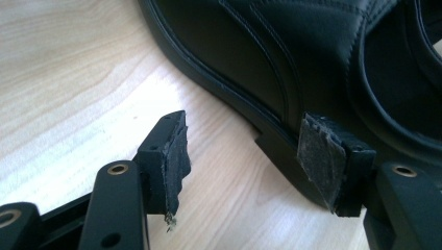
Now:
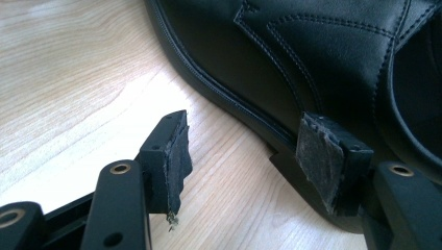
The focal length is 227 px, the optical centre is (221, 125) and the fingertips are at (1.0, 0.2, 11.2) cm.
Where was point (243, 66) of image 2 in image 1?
[228, 47]
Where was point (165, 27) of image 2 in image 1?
[153, 10]
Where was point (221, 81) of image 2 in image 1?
[208, 63]
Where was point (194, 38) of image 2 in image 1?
[181, 20]
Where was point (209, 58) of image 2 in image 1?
[196, 41]
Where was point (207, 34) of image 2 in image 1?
[194, 17]
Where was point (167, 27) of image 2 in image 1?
[155, 10]
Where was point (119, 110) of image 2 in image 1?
[107, 90]
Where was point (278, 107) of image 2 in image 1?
[262, 87]
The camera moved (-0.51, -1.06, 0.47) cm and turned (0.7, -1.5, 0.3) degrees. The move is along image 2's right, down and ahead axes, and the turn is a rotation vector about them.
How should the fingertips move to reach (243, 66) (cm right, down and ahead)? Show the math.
Match in image 1: (228, 47)
Lens distortion: small
Corrected for the turn = (228, 47) rotated by (-0.7, 1.5, -0.3) degrees = (234, 50)
Parallax in y = 50 − 66 = -16 px
Pixels from centre = 50 − 125 = -75 px
Depth = (focal length × move down − pixels from centre × move ahead) ÷ parallax = (227 × (-1.06) − (-75) × 0.47) ÷ (-16) = (-240.62 − (-35.25)) ÷ (-16) = -205.37 ÷ (-16) = 12.8 cm
Right of the camera = (x − centre x) × depth ÷ focal length = (243 − 221) × 12.8 ÷ 227 = 1.2 cm
Down from the camera = (y − centre y) × depth ÷ focal length = (66 − 125) × 12.8 ÷ 227 = -3.3 cm
From the fingertips = (right, down, depth) − fingertips = (1.2, -3.3, 12.8) − (1.0, 0.2, 11.2) = (0.2, -3.5, 1.6) cm
Between the fingers? no
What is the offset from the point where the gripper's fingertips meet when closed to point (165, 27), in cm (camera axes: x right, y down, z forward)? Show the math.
Match in image 1: (153, 10)
Lens distortion: small
Corrected for the turn = (153, 10) rotated by (-0.7, 1.5, -0.3) degrees = (159, 15)
Parallax in y = 15 − 27 = -12 px
Pixels from centre = 15 − 125 = -110 px
Depth = (focal length × move down − pixels from centre × move ahead) ÷ parallax = (227 × (-1.06) − (-110) × 0.47) ÷ (-12) = (-240.62 − (-51.7)) ÷ (-12) = -188.92 ÷ (-12) = 15.7 cm
Right of the camera = (x − centre x) × depth ÷ focal length = (165 − 221) × 15.7 ÷ 227 = -3.9 cm
Down from the camera = (y − centre y) × depth ÷ focal length = (27 − 125) × 15.7 ÷ 227 = -6.8 cm
From the fingertips = (right, down, depth) − fingertips = (-3.9, -6.8, 15.7) − (1.0, 0.2, 11.2) = (-4.9, -7.0, 4.5) cm
Between the fingers? no
